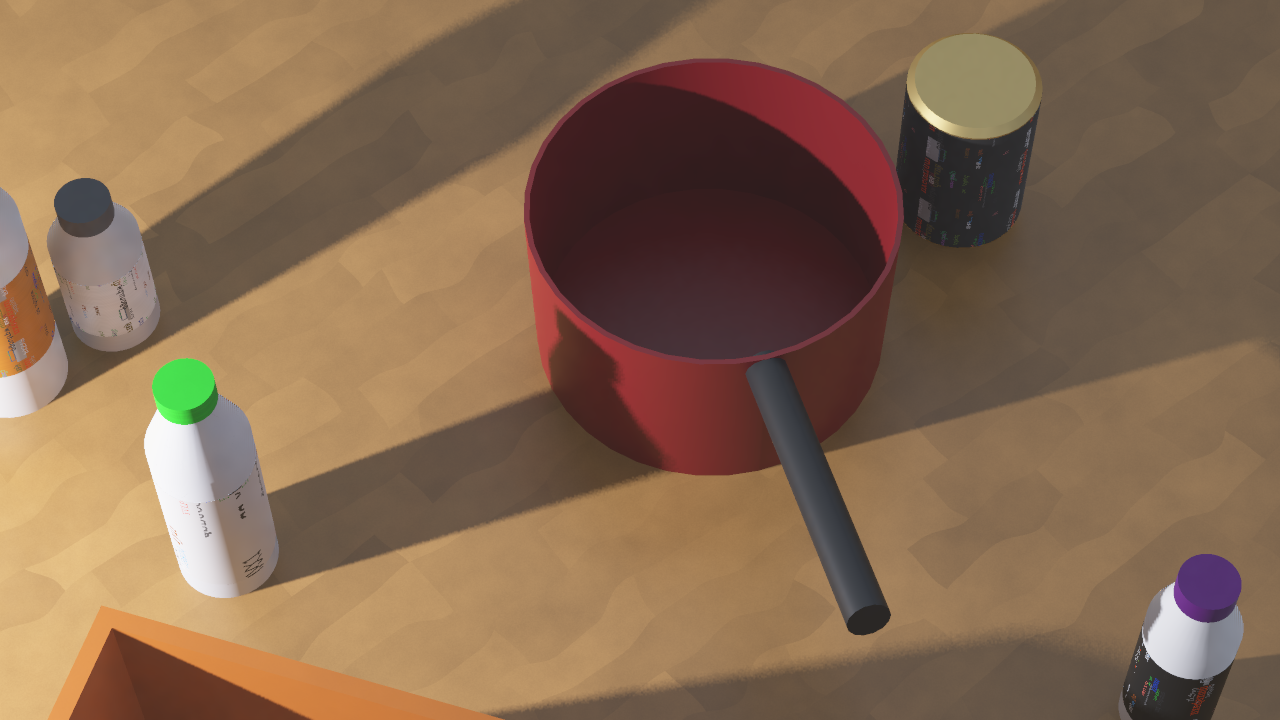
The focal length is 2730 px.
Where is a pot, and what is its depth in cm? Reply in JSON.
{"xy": [719, 267], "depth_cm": 155.1}
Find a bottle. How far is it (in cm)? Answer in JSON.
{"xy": [102, 267], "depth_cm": 146.4}
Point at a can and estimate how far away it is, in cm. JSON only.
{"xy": [967, 138], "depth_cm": 147.3}
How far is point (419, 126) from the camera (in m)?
1.613
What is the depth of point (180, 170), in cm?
159.6
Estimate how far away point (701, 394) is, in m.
1.408
